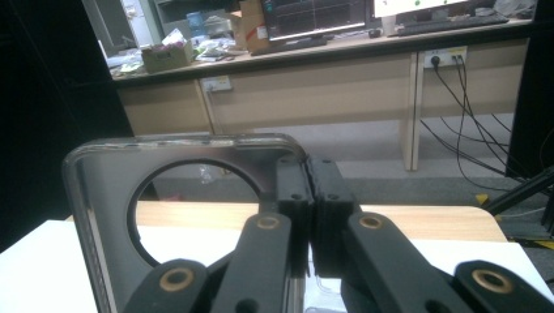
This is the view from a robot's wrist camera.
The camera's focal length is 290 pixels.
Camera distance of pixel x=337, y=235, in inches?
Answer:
3.1 inches
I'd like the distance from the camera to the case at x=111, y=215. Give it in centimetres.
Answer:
14.2 centimetres
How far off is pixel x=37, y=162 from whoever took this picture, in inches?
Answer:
46.0 inches
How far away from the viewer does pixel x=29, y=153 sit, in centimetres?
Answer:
114.0 centimetres
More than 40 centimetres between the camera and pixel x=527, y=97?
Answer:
yes
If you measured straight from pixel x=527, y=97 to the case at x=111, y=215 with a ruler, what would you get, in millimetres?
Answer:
1386 millimetres
